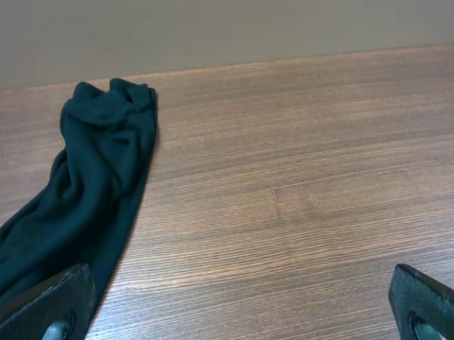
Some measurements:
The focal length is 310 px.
1. Give the straight-line distance between the black fabric at 66,230 and the tool tip. A rough figure will do. Tell me briefly.
I estimate 26 cm.
